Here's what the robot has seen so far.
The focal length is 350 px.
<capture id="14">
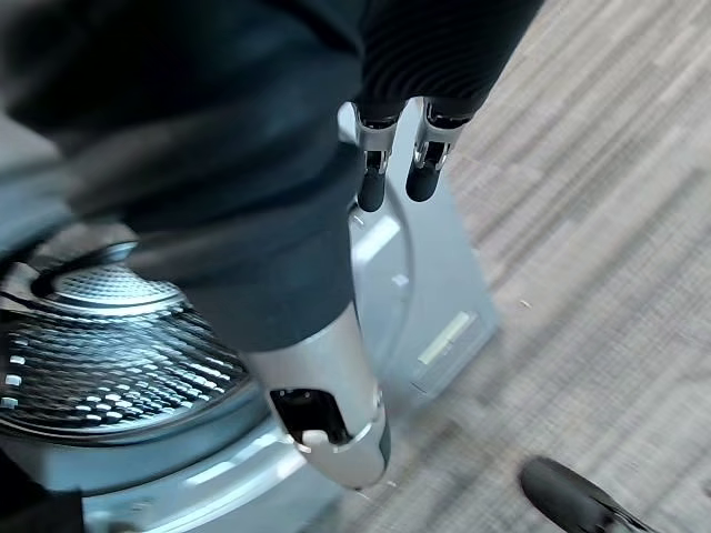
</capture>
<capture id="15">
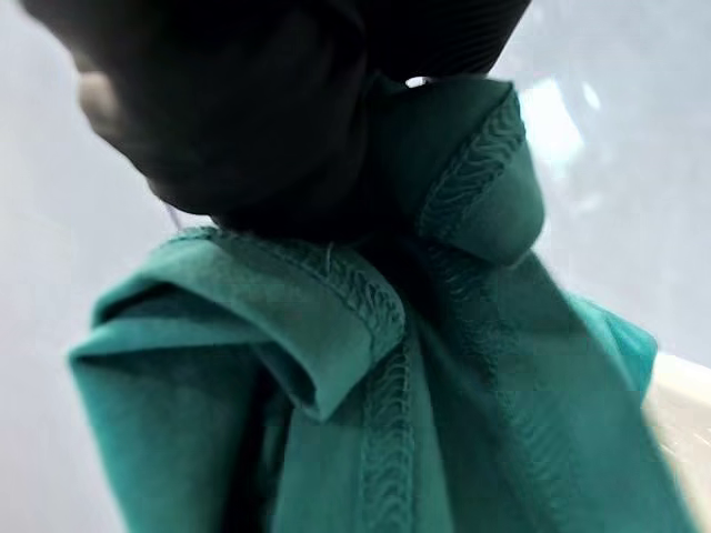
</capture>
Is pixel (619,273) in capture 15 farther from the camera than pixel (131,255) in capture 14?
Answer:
Yes
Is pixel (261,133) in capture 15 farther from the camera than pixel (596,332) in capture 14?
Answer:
No
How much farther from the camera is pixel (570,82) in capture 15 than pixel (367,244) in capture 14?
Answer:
6 cm
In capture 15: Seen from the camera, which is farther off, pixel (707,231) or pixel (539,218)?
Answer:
Pixel (707,231)
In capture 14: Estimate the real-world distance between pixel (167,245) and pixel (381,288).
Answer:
About 29 cm
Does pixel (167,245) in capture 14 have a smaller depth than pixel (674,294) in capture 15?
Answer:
Yes
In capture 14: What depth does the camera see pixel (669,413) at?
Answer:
About 43 cm
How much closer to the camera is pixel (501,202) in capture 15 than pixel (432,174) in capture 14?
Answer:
10 cm
